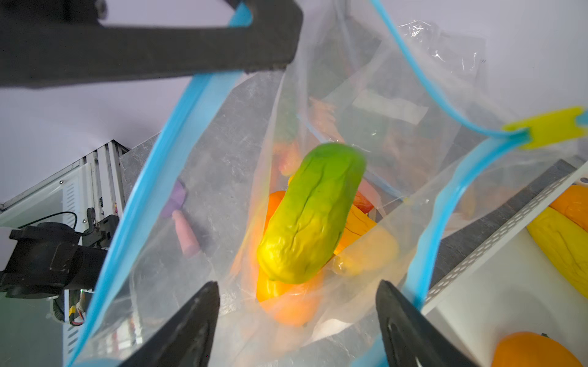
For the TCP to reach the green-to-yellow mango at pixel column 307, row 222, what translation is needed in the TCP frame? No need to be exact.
Shift 1 cm right, 0 cm up and 5 cm forward.

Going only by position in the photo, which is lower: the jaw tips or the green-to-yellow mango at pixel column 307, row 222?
The jaw tips are lower in the photo.

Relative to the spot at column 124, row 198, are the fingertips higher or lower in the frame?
In the frame, the fingertips appear lower than the spot at column 124, row 198.

